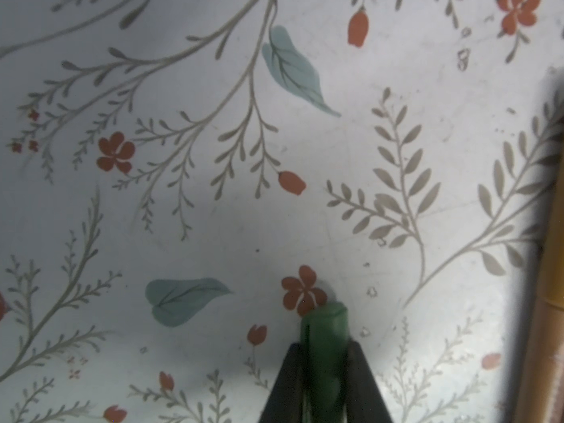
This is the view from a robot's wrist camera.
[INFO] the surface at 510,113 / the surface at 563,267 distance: 0.045 m.
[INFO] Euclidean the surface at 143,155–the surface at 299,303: 0.073 m.
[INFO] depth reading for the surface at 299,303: 0.097 m.
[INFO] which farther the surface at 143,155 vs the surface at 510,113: The surface at 143,155.
